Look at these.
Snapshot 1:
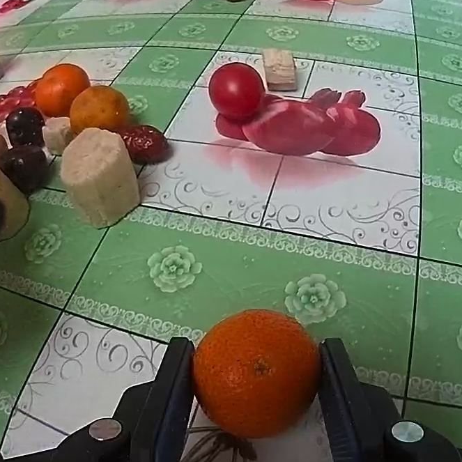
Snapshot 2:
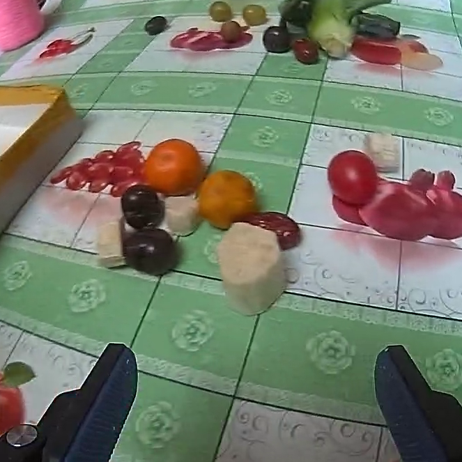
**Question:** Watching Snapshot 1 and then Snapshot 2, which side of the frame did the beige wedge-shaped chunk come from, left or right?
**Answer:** Left

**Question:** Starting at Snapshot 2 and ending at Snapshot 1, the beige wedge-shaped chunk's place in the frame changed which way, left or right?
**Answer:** Left

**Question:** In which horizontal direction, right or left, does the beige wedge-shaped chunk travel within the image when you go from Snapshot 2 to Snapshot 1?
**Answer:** Left

